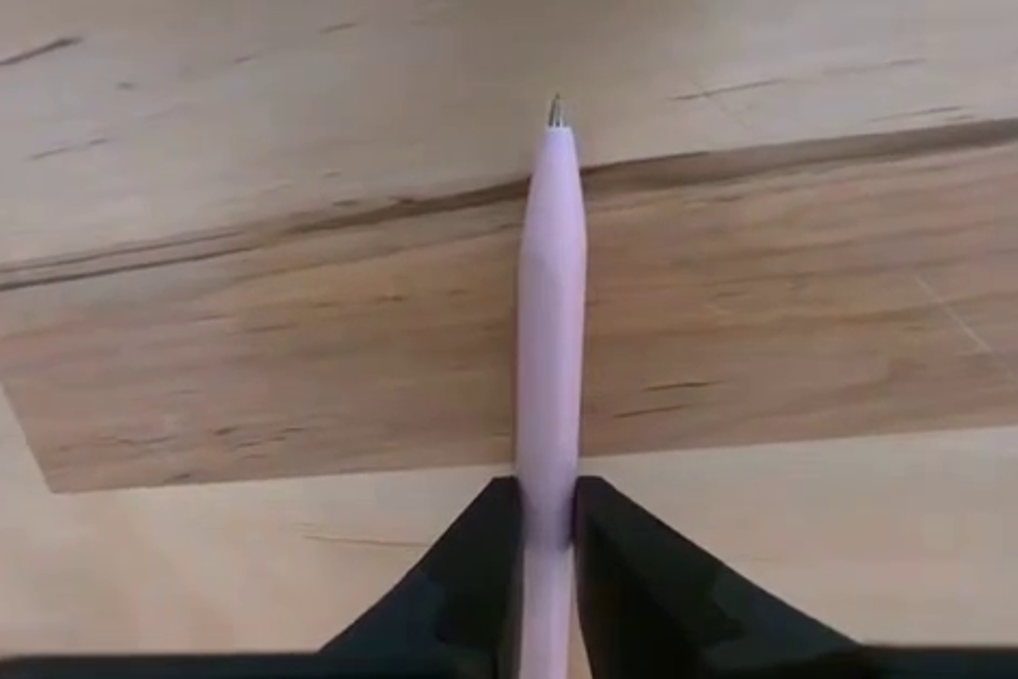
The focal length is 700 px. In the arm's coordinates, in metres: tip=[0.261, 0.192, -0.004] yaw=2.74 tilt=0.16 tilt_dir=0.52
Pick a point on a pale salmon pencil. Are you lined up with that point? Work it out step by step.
Pale salmon pencil: pixel (545, 385)
Spot straight below the gripper: (557, 484)
Gap right in the picture ≈ -0.002 m
Gap up in the picture ≈ 0.019 m
Picture right, in the arm's axes = (cos(yaw), sin(yaw)) = (cos(2.74), sin(2.74)) = (-0.920, 0.391)
Picture up, in the arm's axes = (-sin(yaw), cos(yaw)) = (-0.391, -0.920)
Move = gap right * picture right + gap up * picture up = -0.002 * (-0.920, 0.391) + 0.019 * (-0.391, -0.920) = (-0.006, -0.018) m
Goal = tip + move = (0.261, 0.192) + (-0.006, -0.018) = (0.255, 0.174) m
Length of the move = sqrt((-0.006)^2 + (-0.018)^2) = 0.019 m
Lined up (within 0.02 m)? 0.019 < 0.02, so yes
